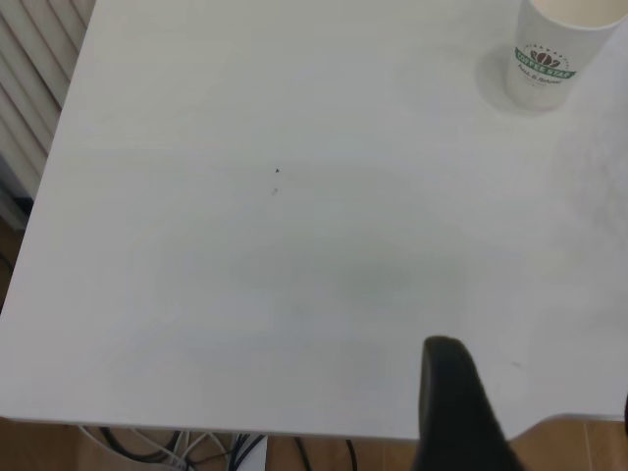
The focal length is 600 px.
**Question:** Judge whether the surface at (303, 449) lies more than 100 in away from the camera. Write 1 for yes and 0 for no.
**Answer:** 0

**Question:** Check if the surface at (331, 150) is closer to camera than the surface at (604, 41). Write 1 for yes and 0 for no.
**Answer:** 0

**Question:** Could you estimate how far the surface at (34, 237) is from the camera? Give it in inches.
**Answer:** About 21.4 in.

